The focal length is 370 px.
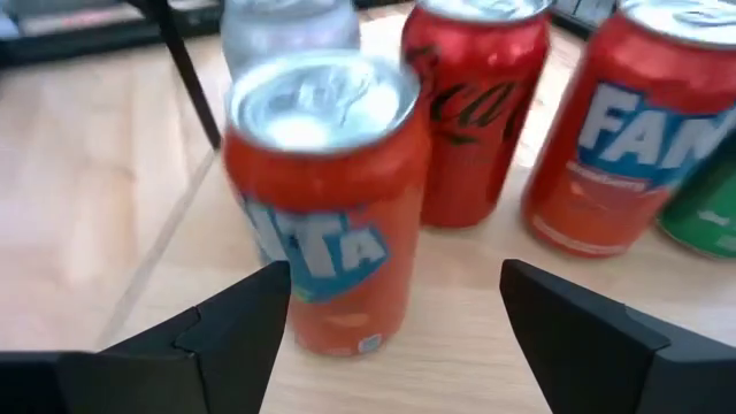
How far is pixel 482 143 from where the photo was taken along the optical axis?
17.3 centimetres

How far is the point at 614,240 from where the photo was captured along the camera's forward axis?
0.19 metres

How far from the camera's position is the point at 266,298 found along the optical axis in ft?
0.28

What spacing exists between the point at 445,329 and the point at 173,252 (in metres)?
0.16

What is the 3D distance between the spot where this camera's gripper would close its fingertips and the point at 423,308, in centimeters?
9.1

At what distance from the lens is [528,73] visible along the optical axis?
15.2cm

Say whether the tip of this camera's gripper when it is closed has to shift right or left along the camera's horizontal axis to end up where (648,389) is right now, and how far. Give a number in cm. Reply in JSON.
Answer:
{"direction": "right", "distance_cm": 3.4}

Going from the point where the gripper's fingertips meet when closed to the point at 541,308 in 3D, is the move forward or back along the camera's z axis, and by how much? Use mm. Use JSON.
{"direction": "back", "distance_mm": 22}

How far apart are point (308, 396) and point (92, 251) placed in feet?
0.71

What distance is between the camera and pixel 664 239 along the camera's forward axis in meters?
0.22

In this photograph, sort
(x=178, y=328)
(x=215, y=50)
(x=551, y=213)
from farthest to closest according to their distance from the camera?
(x=215, y=50) > (x=551, y=213) > (x=178, y=328)

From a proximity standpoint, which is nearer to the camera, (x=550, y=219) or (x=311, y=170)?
(x=311, y=170)

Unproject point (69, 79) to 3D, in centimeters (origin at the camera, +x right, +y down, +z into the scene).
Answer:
(-36.4, -16.1, 45.6)

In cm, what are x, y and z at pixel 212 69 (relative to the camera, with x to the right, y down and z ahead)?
(-19.3, -17.7, 46.7)

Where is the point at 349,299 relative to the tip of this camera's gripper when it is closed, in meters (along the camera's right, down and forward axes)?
(-0.016, 0.013, 0.024)

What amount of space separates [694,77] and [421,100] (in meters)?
0.10

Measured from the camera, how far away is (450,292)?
199mm

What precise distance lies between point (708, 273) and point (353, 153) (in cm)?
22.5

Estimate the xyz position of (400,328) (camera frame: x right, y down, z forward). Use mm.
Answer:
(17, 59, 186)

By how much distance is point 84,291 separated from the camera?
0.834 feet

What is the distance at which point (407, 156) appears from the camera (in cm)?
10.4

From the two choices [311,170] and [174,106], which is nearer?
[311,170]

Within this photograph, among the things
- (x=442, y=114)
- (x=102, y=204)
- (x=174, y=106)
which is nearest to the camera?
(x=442, y=114)

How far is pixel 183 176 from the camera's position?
0.33 meters

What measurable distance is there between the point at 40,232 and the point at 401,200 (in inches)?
12.71

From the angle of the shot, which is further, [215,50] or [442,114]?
[215,50]

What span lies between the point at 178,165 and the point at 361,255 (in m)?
0.29
